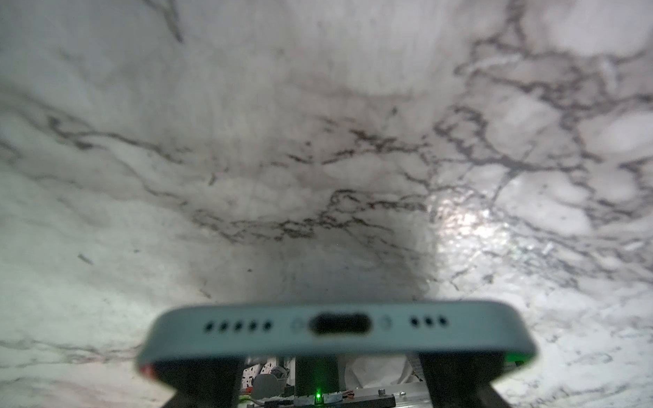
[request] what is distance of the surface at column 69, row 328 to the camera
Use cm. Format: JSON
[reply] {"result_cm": 9.9}
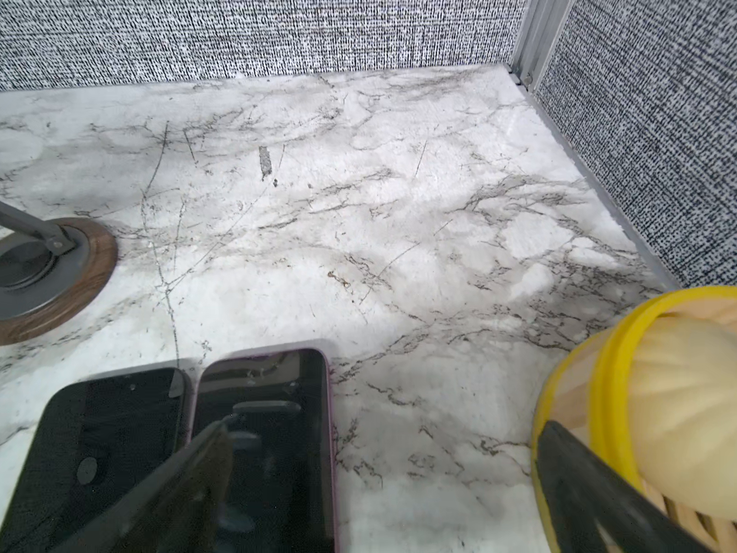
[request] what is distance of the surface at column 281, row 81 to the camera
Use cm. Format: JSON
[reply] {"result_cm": 37.3}
